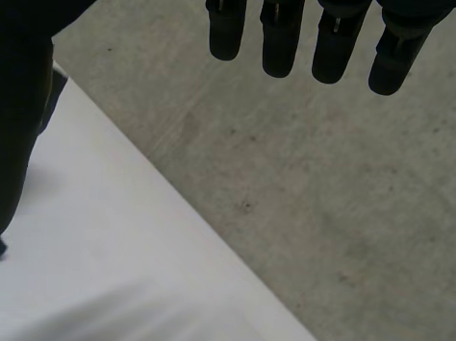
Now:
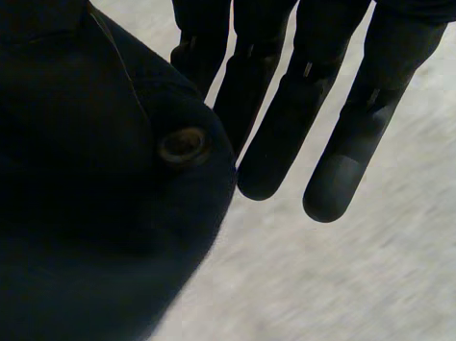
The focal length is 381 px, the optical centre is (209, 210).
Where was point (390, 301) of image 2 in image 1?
[443, 180]
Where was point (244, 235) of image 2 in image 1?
[304, 142]
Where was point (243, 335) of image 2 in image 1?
[313, 226]
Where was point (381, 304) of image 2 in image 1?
[435, 184]
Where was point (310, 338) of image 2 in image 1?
[371, 222]
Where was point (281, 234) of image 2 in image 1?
[337, 136]
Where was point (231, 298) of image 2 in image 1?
[298, 196]
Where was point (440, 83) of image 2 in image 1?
out of view
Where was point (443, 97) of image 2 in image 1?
out of view
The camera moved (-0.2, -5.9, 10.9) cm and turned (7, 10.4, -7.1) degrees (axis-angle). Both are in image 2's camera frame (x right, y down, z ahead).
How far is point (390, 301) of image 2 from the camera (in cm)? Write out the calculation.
Match in image 1: (443, 180)
Lens distortion: small
Corrected for the turn = (443, 180) rotated by (-7, -10.4, 7.1) degrees = (356, 250)
Parallax in y = 250 − 301 = -51 px
Pixels from centre = 250 − 210 = 40 px
Depth = (focal length × move down − pixels from centre × move ahead) ÷ parallax = (381 × (-5.9) − 40 × 10.9) ÷ (-51) = (-2247.9 − 436) ÷ (-51) = -2683.9 ÷ (-51) = 52.6 cm
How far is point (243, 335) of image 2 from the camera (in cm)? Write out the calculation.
Match in image 1: (313, 226)
Lens distortion: small
Corrected for the turn = (313, 226) rotated by (-7, -10.4, 7.1) degrees = (237, 280)
Parallax in y = 280 − 335 = -55 px
Pixels from centre = 280 − 210 = 70 px
Depth = (focal length × move down − pixels from centre × move ahead) ÷ parallax = (381 × (-5.9) − 70 × 10.9) ÷ (-55) = (-2247.9 − 763) ÷ (-55) = -3010.9 ÷ (-55) = 54.7 cm
